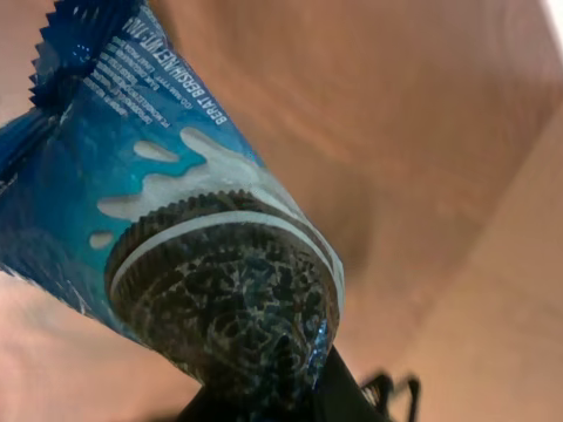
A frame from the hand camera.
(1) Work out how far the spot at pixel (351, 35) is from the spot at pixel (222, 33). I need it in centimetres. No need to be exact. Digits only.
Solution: 14
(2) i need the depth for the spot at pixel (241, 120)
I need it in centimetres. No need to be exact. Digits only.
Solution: 34
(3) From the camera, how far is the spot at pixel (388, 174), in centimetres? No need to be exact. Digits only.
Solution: 51
